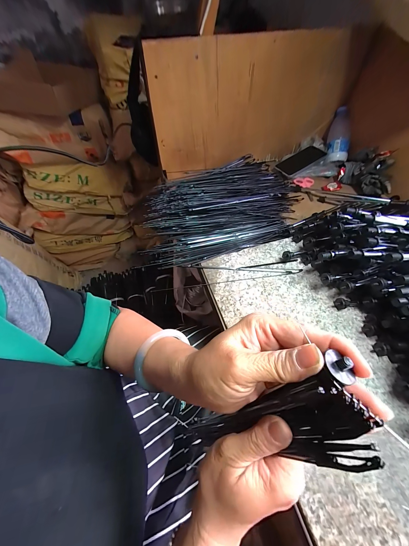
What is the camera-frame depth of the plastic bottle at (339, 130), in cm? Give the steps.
Opposite edges: (340, 106), (337, 162)
Actual span across the line of sight ≈ 17.4 cm
Span in pixels = √((340 − 337)² + (162 − 106)²) = 56 px
Focal length ≈ 200 px
Distance = focal length × actual span ÷ span in pixels = 200 × 17.4 ÷ 56 = 62.1 cm
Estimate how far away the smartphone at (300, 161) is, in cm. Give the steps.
Opposite edges: (280, 172), (321, 149)
Actual span across the line of sight ≈ 14.8 cm
Span in pixels = √((321 − 280)² + (172 − 149)²) = 47 px
Distance = focal length × actual span ÷ span in pixels = 200 × 14.8 ÷ 47 = 63.0 cm
